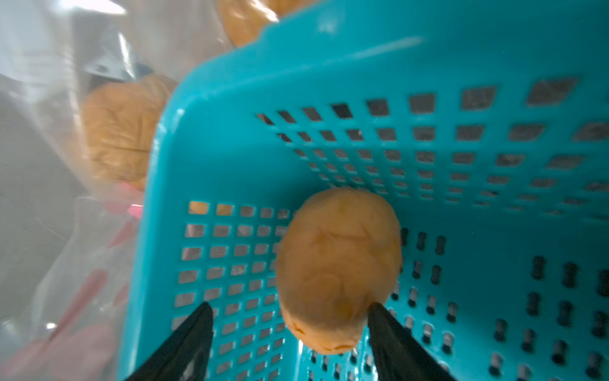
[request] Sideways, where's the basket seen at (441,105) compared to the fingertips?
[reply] 1.4 in to the right
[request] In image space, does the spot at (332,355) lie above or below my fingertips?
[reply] below
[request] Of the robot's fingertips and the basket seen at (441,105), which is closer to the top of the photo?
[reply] the basket seen at (441,105)
